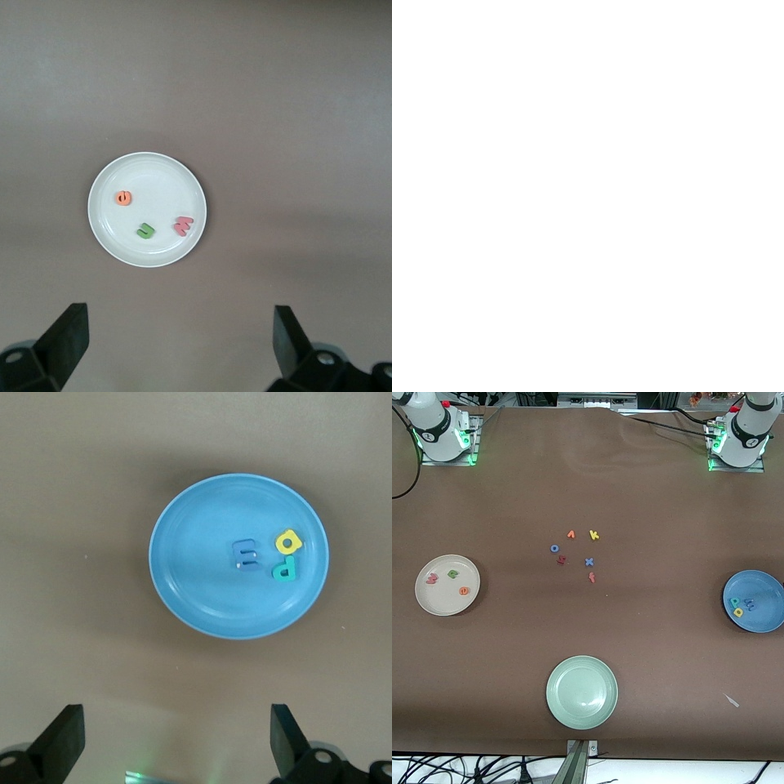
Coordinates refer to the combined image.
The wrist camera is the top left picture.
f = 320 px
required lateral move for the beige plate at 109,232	left
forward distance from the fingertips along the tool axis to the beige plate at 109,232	0.39 m
